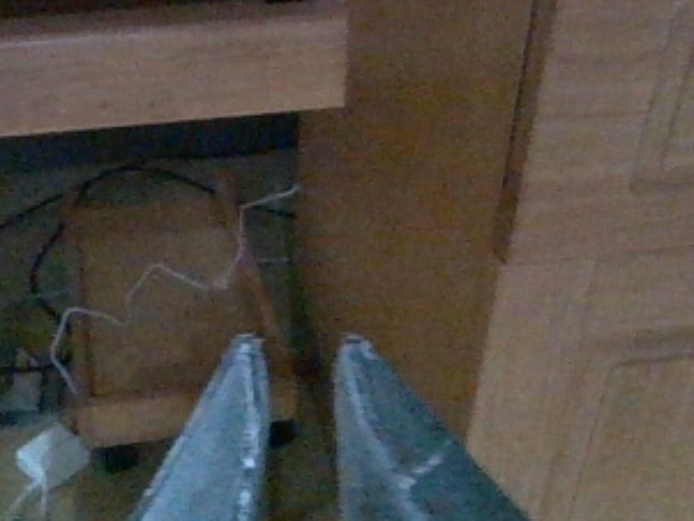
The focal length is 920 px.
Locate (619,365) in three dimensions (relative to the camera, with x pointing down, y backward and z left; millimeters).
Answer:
(64, -616, -169)

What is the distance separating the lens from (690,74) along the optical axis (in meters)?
0.483

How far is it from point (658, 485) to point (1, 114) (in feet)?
1.799

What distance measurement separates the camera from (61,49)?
357 millimetres

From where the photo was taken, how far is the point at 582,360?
60.4cm

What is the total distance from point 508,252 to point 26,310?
0.848 metres

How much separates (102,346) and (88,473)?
0.456ft

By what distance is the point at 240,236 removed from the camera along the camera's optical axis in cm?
118.0

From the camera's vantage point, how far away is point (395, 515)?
0.262 ft

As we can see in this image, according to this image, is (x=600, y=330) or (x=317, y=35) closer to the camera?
(x=317, y=35)

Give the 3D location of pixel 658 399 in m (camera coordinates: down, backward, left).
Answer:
(0.090, -0.648, -0.202)

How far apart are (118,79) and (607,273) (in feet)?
1.048

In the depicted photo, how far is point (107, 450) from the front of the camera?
1.019 metres

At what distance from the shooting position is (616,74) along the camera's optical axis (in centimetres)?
47.3

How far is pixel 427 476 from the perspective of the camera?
0.080 meters

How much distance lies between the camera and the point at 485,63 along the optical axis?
0.517 m

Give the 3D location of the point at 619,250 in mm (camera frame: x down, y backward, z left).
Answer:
(-7, -550, -153)

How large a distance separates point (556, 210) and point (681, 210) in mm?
75

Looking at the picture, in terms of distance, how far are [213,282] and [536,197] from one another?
2.228ft
